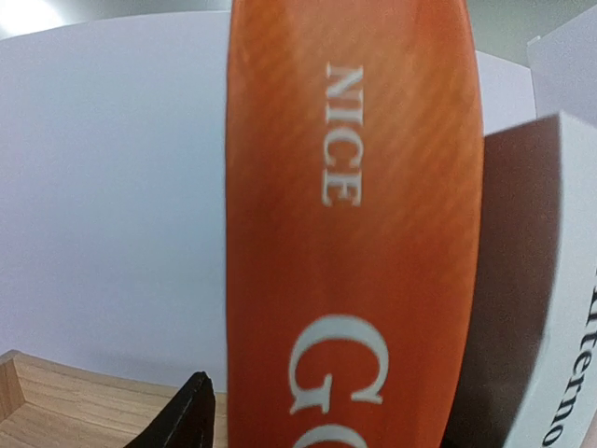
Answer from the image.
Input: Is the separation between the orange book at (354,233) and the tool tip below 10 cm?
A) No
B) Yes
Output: B
